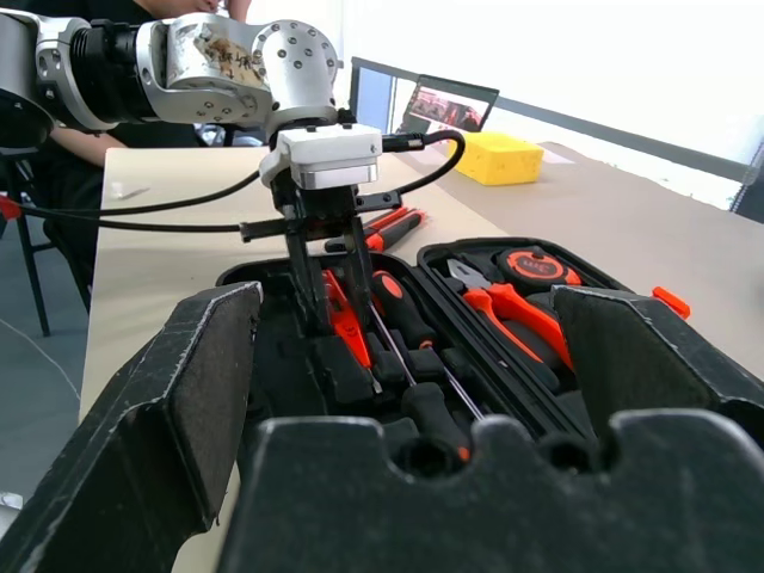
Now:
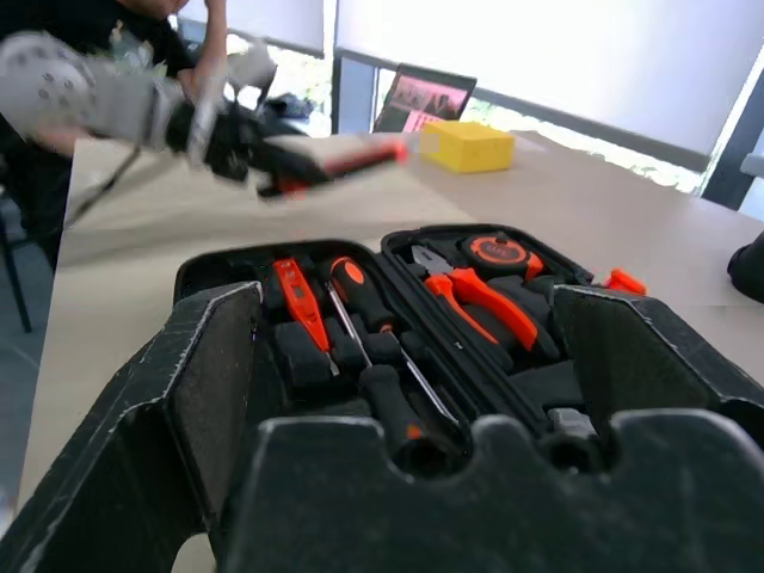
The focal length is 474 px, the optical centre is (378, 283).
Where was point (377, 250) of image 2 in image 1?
[414, 263]
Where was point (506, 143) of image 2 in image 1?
[534, 156]
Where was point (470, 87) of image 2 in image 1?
[493, 98]
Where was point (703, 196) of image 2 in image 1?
[737, 211]
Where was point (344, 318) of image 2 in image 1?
[384, 333]
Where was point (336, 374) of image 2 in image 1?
[378, 391]
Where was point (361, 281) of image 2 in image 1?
[399, 295]
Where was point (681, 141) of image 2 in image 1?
[711, 154]
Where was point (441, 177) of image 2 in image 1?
[468, 189]
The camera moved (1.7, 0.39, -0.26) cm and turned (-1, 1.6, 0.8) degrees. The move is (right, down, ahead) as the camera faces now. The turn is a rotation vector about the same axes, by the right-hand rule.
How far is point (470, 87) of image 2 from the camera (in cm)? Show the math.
Same point in image 1: (493, 98)
Lens distortion: small
Corrected for the turn = (493, 98) rotated by (1, -1.6, -0.8) degrees = (477, 88)
Disparity in x = 477 - 470 = 7 px, too small to triangulate
Depth by eye ~ 97.7 cm
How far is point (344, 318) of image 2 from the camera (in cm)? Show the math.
Same point in image 1: (384, 333)
Lens distortion: small
Corrected for the turn = (384, 333) rotated by (1, -1.6, -0.8) degrees = (371, 325)
Disparity in x = 371 - 344 = 27 px
Pixels from centre = 371 - 378 = -7 px
Depth = (focal length * move right - pixels from centre * move ahead) / disparity = (474 * 1.7 - (-7) * (-0.26)) / 27 = (805.8 - 1.82) / 27 = 803.98 / 27 = 29.8 cm
